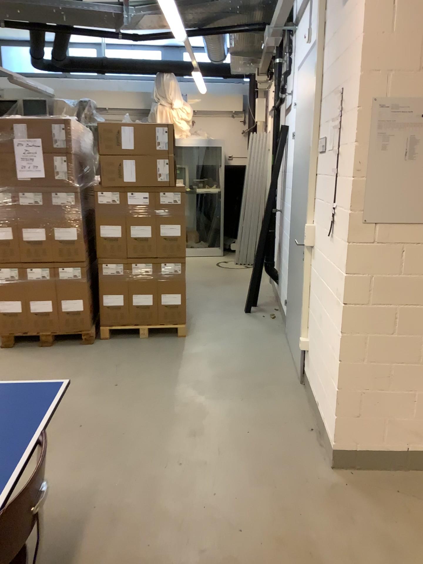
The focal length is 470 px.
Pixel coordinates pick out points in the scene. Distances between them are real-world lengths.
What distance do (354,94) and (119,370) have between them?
256 cm

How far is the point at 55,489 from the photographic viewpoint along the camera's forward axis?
2270 mm

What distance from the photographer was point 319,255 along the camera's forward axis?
289cm

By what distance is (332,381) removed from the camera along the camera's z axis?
7.77ft

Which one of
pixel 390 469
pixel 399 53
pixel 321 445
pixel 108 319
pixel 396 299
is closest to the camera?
pixel 399 53

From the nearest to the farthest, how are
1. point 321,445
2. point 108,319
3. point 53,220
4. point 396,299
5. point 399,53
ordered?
point 399,53
point 396,299
point 321,445
point 53,220
point 108,319

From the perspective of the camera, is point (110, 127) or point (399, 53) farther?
point (110, 127)

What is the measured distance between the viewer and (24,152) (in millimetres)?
3771

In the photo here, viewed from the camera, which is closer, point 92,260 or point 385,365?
point 385,365

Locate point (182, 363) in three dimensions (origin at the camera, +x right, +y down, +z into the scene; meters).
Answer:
(-0.22, 0.70, 3.75)

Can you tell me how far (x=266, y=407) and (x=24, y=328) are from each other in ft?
7.26

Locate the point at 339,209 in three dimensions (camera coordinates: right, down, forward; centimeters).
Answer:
(62, -32, 226)

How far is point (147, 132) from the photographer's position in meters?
3.94

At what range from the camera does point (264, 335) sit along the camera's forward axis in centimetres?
440

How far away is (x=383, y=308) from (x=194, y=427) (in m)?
1.32

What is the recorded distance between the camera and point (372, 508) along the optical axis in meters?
2.15

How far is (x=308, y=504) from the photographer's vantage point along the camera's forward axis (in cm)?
218

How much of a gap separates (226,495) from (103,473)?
2.11 feet

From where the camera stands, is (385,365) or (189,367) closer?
(385,365)

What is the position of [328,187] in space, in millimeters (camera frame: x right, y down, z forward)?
(695, -523, 2775)

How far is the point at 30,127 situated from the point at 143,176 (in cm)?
95

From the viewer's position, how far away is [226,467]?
2443mm

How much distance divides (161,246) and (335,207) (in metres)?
1.99
